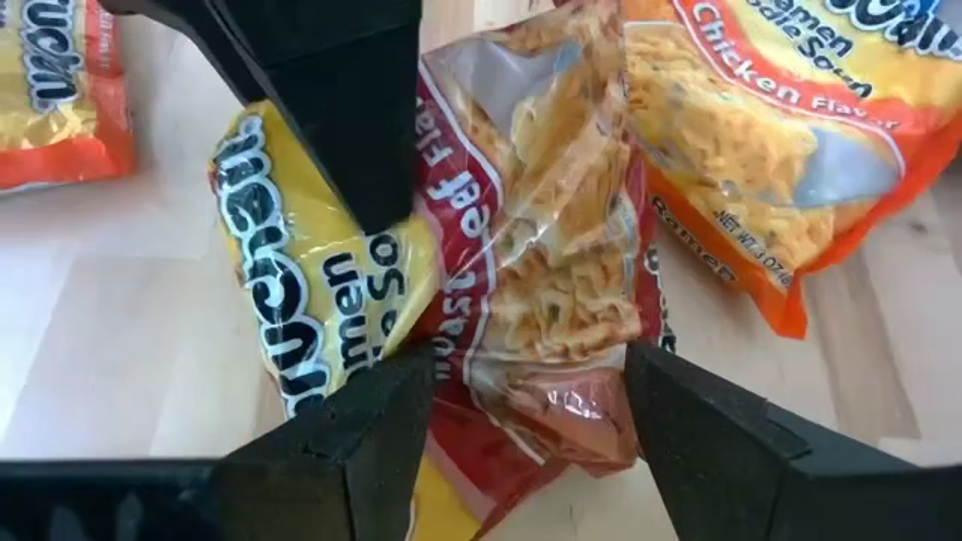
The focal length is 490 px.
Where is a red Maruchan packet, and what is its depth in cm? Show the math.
Location: (508, 277)
Edge pixels: (264, 352), (653, 229)
Span in pixels = √((653 − 264)² + (352 − 229)²) = 408 px
Real span ≈ 8.9 cm
Distance = focal length × real span ÷ span in pixels = 490 × 8.9 ÷ 408 = 10.7 cm
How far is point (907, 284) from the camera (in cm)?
16.6
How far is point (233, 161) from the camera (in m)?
0.094
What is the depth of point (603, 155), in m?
0.104
